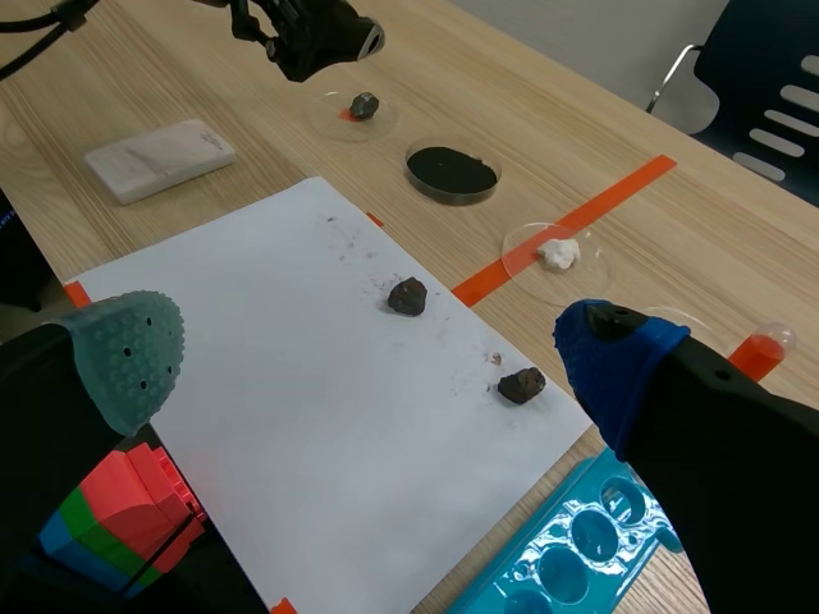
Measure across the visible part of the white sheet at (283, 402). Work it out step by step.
True span ≈ 21.4 cm
Opposite edges: (196, 493), (418, 264)
Span in the image = √((418 - 196)² + (493 - 264)²) = 319 px
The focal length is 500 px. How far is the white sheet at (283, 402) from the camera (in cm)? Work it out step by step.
Depth = focal length × true span / span in the image = 500 × 21.4 / 319 = 33.5 cm
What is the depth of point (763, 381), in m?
0.36
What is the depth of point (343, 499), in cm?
27.4
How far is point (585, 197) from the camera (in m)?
0.47
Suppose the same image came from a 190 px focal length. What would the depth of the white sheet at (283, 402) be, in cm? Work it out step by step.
Depth = focal length × true span / span in the image = 190 × 21.4 / 319 = 12.7 cm
